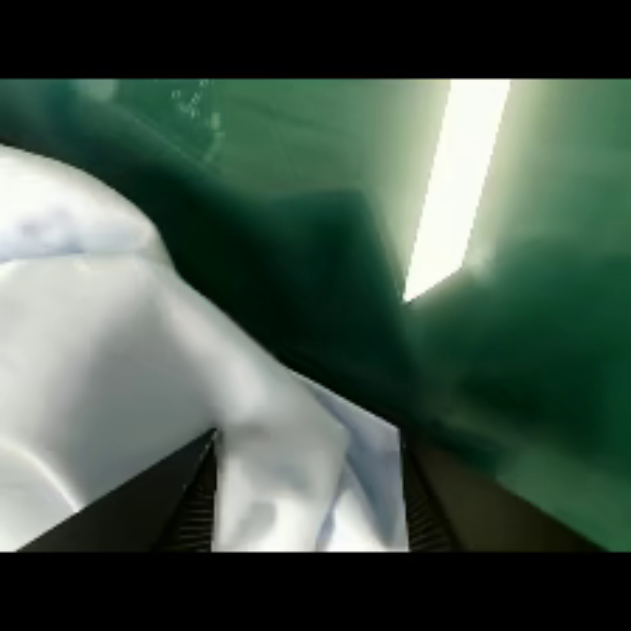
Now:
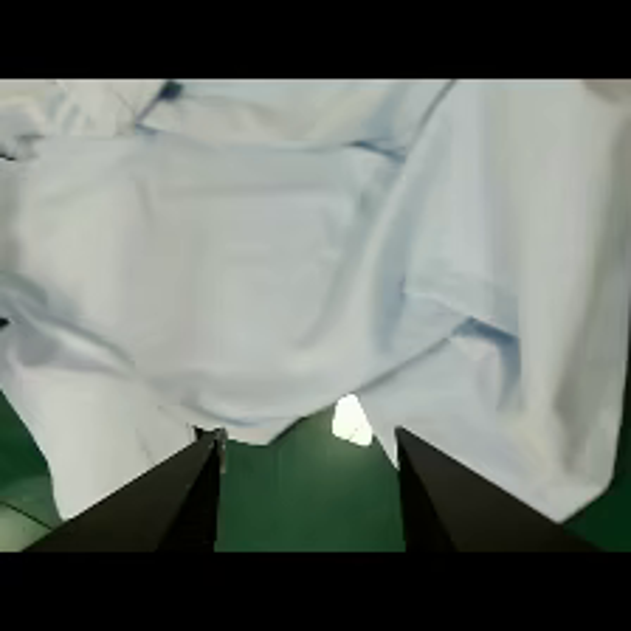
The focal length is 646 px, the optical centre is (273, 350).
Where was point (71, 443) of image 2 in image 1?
out of view
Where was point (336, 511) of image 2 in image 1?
out of view
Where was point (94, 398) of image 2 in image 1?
out of view
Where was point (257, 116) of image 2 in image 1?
out of view
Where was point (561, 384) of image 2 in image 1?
out of view
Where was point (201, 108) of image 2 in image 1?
out of view
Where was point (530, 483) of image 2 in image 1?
out of view
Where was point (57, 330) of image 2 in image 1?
out of view
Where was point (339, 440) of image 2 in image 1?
out of view
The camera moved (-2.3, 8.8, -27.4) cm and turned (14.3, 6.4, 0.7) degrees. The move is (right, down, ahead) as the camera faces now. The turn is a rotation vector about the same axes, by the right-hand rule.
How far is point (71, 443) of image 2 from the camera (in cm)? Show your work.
In image 1: out of view, so can't triangulate
Depth ≈ 56.8 cm
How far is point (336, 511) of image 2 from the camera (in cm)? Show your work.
In image 1: out of view, so can't triangulate
Depth ≈ 46.1 cm
